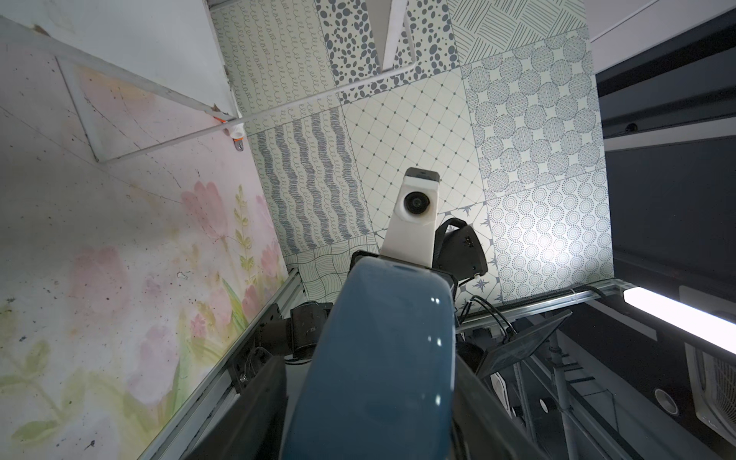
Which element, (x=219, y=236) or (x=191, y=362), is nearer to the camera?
(x=191, y=362)

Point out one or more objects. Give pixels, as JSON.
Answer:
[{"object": "blue case", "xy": [379, 358]}]

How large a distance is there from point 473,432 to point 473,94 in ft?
2.61

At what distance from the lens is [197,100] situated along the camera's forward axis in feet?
0.70

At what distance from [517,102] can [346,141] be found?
1.584 ft

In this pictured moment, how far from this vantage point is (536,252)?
0.78m

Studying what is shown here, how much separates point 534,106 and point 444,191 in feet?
1.05

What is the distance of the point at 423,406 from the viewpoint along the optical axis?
0.223ft

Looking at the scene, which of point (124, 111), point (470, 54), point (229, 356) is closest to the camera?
point (124, 111)

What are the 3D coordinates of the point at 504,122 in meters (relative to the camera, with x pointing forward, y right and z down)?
(0.717, 0.393, -0.264)

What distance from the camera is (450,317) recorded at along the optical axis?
3.27 inches

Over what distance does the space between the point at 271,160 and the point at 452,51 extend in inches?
22.88

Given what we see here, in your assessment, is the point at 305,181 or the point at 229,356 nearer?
the point at 229,356

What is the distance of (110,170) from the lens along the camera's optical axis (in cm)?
29.7

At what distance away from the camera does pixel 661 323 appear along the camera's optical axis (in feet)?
1.99

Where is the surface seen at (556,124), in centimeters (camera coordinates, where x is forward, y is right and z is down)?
(71.1, 53.3, -25.8)

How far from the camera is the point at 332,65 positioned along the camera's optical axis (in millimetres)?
721

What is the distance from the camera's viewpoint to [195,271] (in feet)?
1.26
